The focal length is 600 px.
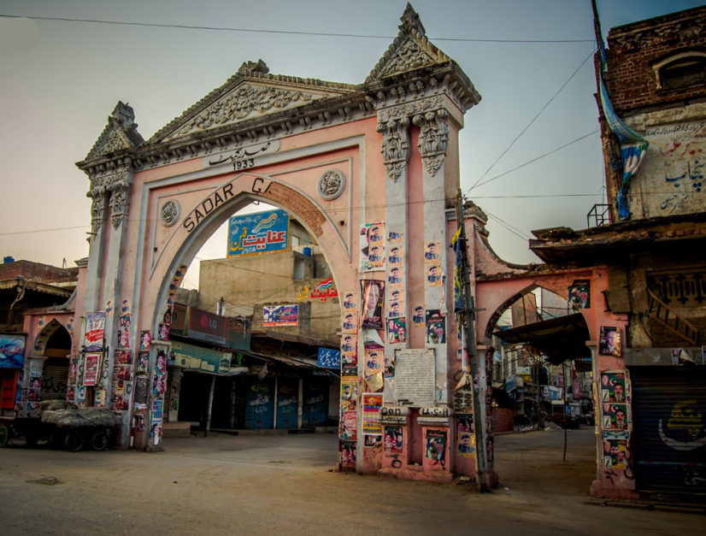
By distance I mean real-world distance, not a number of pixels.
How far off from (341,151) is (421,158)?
86.8 inches

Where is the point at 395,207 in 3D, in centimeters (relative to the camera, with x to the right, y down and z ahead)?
(85, -122, 1204)

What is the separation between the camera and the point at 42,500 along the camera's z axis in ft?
23.5

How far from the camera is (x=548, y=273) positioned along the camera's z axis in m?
10.4

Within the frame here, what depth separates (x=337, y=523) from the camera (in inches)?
268

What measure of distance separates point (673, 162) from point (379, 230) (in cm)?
560

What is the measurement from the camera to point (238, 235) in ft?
92.6

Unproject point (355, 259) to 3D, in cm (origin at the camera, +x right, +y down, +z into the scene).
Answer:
(6, -18, 1248)

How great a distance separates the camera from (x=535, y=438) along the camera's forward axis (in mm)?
27219

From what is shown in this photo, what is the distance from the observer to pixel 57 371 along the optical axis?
19922 mm

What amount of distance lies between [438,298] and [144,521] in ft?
21.5

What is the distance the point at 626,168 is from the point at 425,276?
14.0 feet

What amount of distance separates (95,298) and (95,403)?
9.11 ft

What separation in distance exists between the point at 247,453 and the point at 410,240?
7615mm

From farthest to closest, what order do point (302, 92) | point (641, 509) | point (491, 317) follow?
point (302, 92) → point (491, 317) → point (641, 509)

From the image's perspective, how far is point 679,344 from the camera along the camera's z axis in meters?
9.31

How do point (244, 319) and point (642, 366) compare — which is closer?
point (642, 366)

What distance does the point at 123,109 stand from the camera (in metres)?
17.3

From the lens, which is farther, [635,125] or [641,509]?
[635,125]

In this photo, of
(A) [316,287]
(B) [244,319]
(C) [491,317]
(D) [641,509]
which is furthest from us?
(A) [316,287]

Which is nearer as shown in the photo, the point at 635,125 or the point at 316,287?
the point at 635,125

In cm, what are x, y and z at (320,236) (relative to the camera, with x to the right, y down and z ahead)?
(-72, -69, 1317)

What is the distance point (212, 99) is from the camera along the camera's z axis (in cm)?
1566
